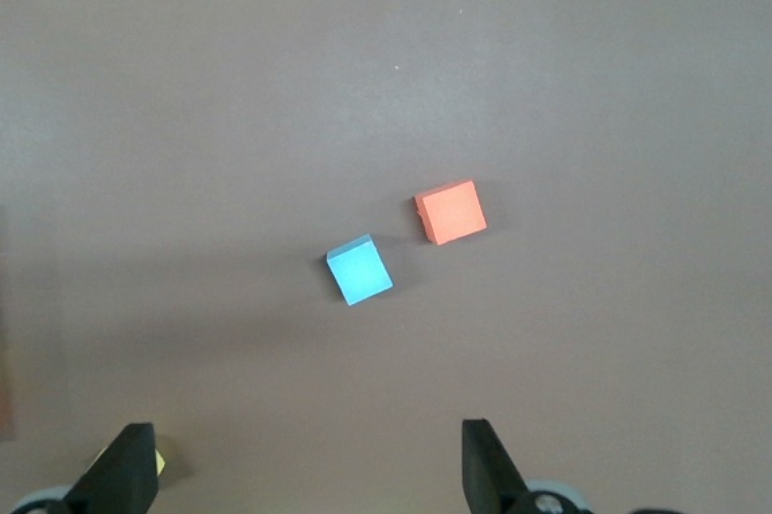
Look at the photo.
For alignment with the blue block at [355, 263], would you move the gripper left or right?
right
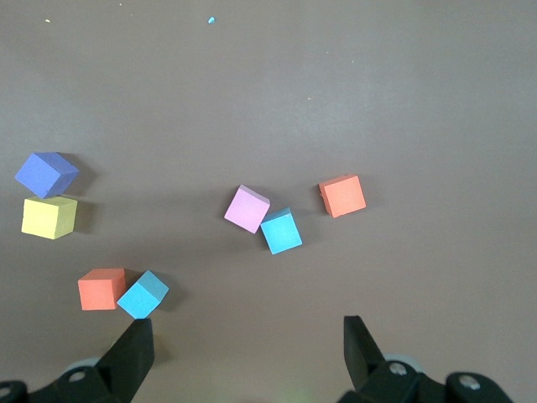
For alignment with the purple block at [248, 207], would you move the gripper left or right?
left
